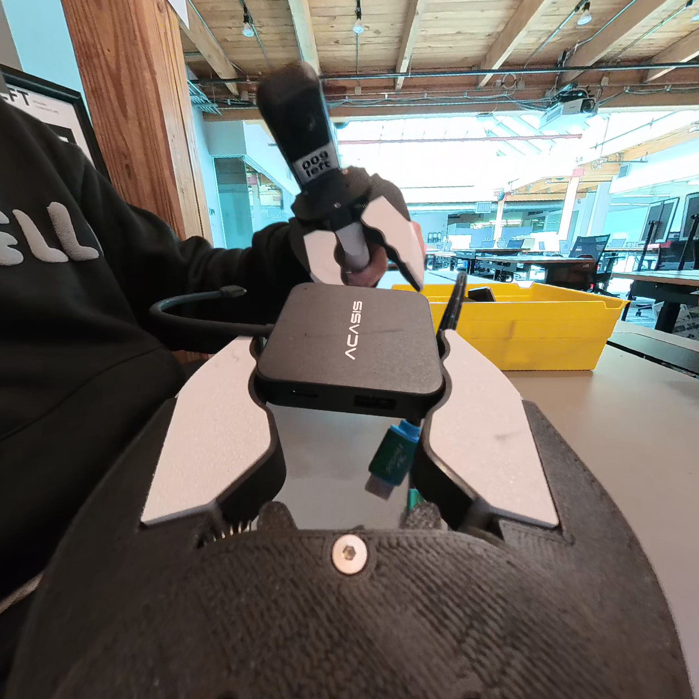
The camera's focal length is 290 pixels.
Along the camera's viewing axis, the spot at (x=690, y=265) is 2.892 metres out.
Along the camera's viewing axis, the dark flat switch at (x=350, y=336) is 0.105 metres out.
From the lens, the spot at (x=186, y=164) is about 0.790 metres away.
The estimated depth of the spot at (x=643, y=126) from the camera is 4.945 metres.
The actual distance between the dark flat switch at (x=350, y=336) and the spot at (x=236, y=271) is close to 0.335 metres.
